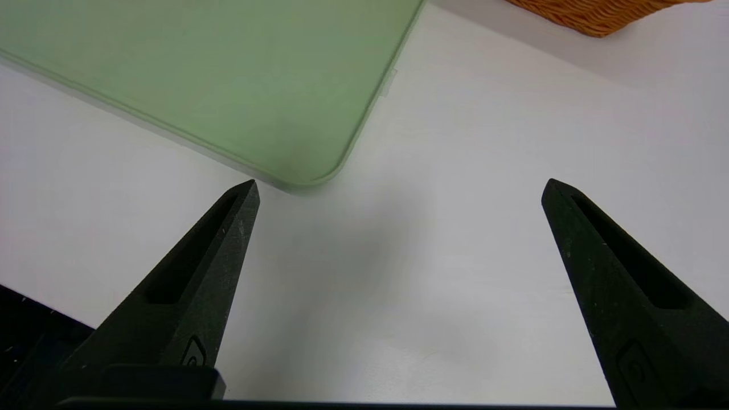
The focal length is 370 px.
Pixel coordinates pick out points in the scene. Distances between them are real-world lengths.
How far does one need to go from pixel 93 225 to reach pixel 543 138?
1.188 feet

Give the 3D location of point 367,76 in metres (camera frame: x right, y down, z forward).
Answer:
(0.000, -0.114, 0.318)

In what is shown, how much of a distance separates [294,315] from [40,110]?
0.255m

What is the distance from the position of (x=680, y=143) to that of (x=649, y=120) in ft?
0.111

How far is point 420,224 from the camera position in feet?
0.939

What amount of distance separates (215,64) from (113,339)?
29.6cm

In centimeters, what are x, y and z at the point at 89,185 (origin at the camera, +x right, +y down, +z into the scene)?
(-20.6, -1.7, 27.2)

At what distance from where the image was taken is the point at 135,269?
25.7 cm

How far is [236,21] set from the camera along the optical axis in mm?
322

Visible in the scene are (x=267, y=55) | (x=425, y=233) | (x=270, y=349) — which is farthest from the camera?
(x=267, y=55)

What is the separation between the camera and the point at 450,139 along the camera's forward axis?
31.0 centimetres

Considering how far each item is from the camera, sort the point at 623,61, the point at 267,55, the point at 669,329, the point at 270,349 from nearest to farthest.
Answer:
the point at 669,329, the point at 270,349, the point at 267,55, the point at 623,61

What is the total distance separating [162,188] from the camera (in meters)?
0.276

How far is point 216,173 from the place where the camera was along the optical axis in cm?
28.3

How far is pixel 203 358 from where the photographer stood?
7.9 centimetres

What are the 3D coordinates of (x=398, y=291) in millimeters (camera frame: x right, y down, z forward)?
(23, 61, 269)

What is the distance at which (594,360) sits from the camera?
10.52 inches

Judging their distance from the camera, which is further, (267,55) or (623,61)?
(623,61)

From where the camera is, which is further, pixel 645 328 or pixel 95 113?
pixel 95 113

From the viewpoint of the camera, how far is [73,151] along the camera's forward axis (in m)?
0.278

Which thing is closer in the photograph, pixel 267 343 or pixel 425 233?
pixel 267 343

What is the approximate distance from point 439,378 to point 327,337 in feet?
0.272
